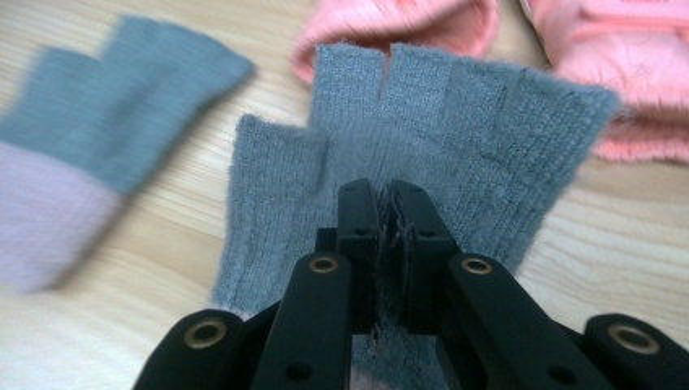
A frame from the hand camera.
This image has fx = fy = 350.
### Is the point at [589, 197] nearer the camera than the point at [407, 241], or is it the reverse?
point at [407, 241]

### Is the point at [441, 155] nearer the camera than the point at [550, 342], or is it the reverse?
point at [550, 342]

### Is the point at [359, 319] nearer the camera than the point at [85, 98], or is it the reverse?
point at [359, 319]

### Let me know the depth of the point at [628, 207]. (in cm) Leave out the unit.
17.2

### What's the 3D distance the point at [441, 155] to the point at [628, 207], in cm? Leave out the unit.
13.0

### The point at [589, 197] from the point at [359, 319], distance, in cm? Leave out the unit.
15.6

